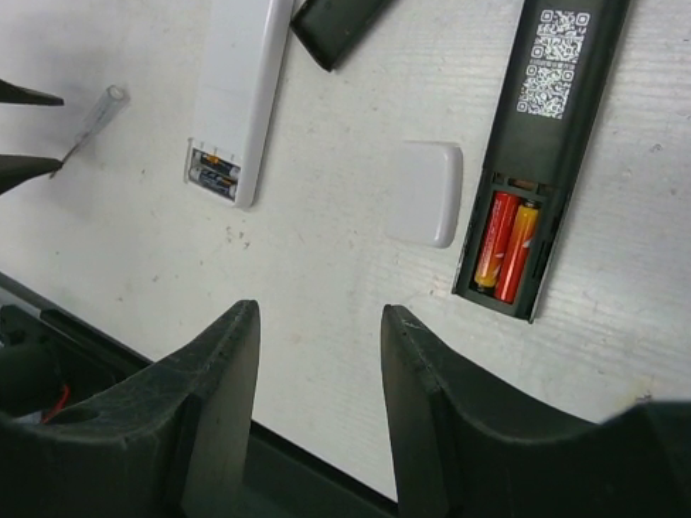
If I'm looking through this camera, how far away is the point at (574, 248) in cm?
~23.9 cm

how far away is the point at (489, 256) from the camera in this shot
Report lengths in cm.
~24.9 cm

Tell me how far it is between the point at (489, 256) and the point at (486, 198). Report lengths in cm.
~2.6 cm

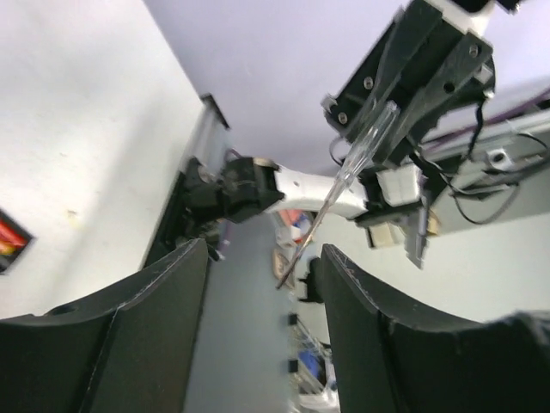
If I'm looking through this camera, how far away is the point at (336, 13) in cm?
~60.0 cm

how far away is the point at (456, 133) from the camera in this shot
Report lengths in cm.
~72.8 cm

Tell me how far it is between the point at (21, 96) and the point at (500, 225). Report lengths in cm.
~310.2 cm

